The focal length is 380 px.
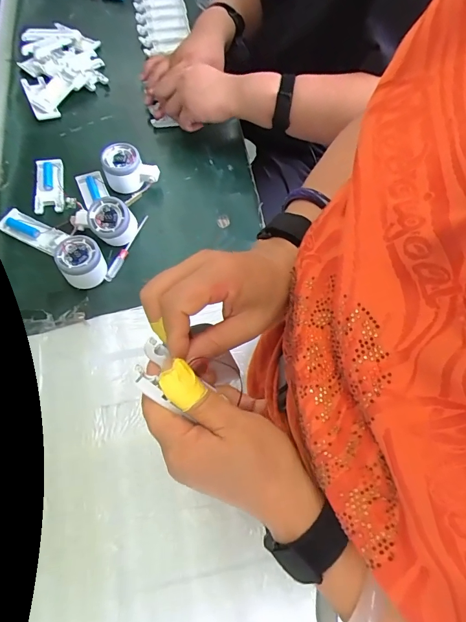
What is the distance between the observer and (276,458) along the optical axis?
0.751 ft

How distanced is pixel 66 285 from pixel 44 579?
34.5 cm

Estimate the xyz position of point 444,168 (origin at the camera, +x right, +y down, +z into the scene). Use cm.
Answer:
(10.1, -6.8, 18.2)

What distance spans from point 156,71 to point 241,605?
0.774m

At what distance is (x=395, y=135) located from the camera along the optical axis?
0.672ft

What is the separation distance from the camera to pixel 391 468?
0.168 m

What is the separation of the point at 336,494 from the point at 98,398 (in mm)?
352

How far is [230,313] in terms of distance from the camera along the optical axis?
0.892 feet

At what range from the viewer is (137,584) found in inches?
15.72

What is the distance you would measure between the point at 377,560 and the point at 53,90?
31.61 inches

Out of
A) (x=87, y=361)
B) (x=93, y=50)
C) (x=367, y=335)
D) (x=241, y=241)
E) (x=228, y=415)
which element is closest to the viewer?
(x=367, y=335)

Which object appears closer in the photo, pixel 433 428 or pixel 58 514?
pixel 433 428

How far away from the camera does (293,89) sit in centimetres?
53.7

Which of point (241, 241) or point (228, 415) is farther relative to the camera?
point (241, 241)

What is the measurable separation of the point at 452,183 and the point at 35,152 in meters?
0.663

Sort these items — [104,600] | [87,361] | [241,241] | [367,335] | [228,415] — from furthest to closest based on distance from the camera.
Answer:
[241,241], [87,361], [104,600], [228,415], [367,335]

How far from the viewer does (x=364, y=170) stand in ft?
0.690

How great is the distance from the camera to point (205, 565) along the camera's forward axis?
1.342 ft

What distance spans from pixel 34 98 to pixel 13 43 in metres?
0.130

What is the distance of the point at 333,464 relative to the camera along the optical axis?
0.664ft

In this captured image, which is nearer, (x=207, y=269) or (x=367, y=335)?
(x=367, y=335)

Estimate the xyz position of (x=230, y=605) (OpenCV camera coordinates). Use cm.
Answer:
(-0.3, 30.4, 39.7)

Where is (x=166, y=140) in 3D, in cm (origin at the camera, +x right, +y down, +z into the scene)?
(-11.7, -30.0, 67.8)
